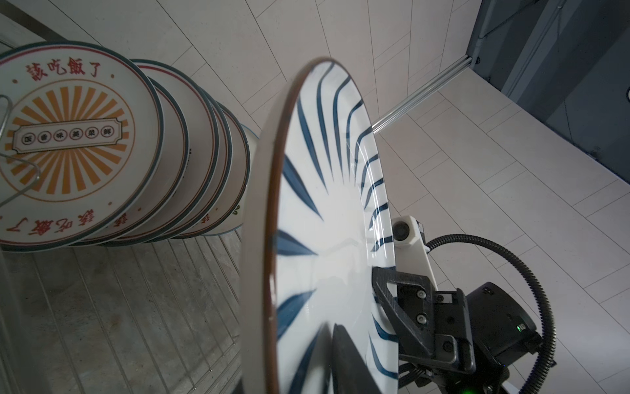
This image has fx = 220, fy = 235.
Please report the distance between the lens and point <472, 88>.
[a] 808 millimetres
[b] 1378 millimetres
a
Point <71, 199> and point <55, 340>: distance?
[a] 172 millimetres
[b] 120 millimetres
b
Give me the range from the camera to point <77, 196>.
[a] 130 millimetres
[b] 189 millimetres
b
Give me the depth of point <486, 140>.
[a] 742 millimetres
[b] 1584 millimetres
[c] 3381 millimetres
a
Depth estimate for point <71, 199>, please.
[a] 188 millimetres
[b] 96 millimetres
a
